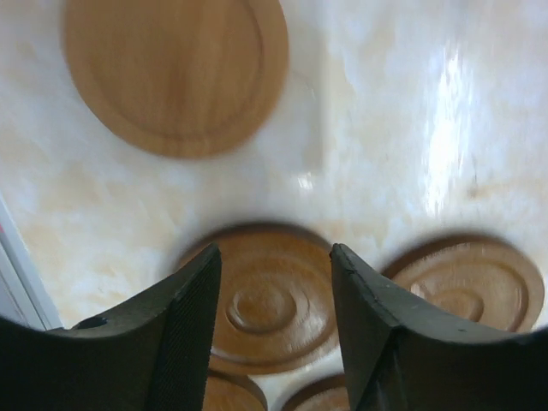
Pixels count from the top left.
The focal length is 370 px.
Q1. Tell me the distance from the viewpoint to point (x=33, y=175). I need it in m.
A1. 0.177 meters

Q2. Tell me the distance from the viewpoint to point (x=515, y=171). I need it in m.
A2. 0.190 meters

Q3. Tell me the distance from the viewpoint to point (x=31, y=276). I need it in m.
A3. 0.258 meters

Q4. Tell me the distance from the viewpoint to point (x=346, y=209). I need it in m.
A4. 0.195 meters

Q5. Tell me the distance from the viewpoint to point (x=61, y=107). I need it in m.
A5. 0.162 meters

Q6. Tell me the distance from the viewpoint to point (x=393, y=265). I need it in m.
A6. 0.210 meters

